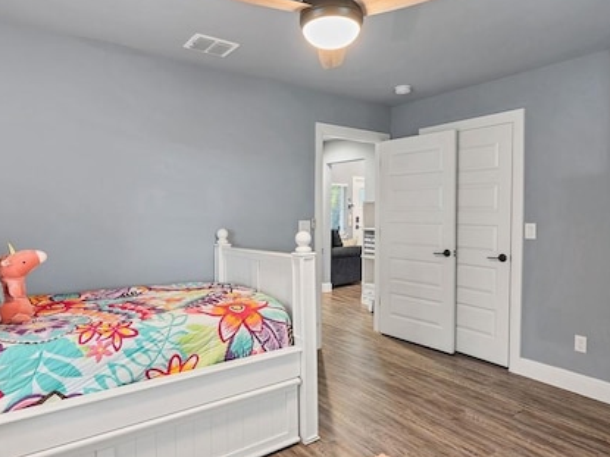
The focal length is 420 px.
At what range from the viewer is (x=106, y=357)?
1.73 meters

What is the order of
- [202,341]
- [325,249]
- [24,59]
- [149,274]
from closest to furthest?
[202,341] < [24,59] < [149,274] < [325,249]

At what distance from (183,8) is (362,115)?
229cm

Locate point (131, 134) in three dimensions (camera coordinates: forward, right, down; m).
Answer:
(2.80, -1.19, -0.65)

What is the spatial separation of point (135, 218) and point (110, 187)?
262 mm

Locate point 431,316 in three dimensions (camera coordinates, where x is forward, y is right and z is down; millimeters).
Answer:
(3822, 1135, 793)

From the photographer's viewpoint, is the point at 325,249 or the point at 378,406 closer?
the point at 378,406

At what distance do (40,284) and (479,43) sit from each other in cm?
316

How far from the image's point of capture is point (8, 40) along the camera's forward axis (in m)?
2.36

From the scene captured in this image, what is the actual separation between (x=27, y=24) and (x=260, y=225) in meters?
2.06

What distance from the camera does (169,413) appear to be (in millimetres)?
1864

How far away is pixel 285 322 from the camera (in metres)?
2.28

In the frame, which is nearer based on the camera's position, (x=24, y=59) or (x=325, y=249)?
(x=24, y=59)

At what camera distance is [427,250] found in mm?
3846

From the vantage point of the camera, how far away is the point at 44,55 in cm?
248

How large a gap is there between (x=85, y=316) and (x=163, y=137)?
1.43m

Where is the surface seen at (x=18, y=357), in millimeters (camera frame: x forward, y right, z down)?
(1553, -1091, 490)

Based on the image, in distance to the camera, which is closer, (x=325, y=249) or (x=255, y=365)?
(x=255, y=365)

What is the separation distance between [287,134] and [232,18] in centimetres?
135

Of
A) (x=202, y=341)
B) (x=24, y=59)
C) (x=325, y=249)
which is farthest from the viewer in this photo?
(x=325, y=249)

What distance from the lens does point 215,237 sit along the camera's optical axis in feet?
10.5

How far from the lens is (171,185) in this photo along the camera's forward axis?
298cm

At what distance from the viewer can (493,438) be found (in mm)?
2377
